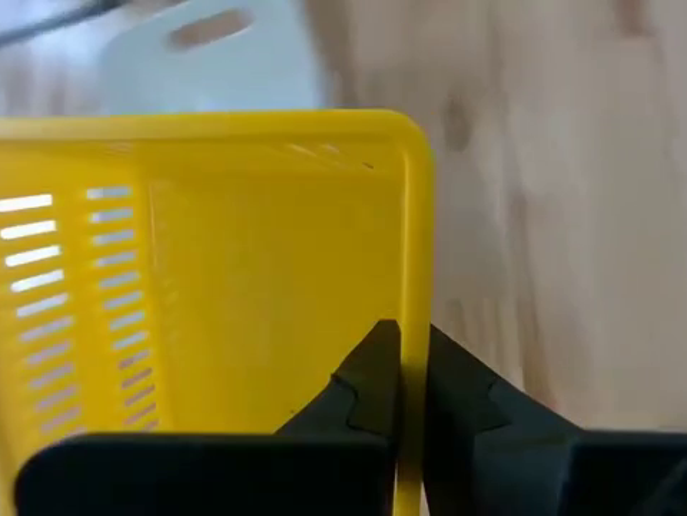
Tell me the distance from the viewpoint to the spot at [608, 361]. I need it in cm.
24.5
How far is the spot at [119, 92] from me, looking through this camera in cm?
30.8
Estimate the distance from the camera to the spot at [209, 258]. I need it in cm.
16.8
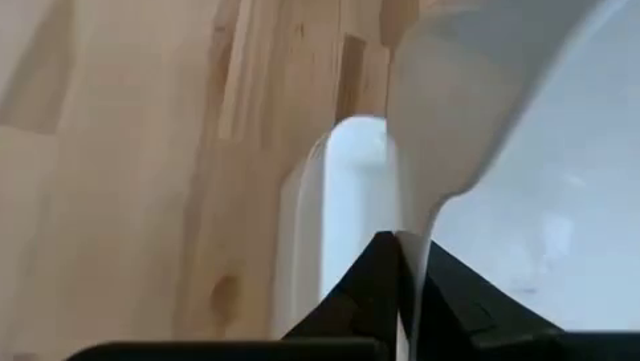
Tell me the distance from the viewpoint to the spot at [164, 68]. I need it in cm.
30.5
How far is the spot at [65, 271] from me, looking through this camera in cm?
26.9
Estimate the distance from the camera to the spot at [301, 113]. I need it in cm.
33.4
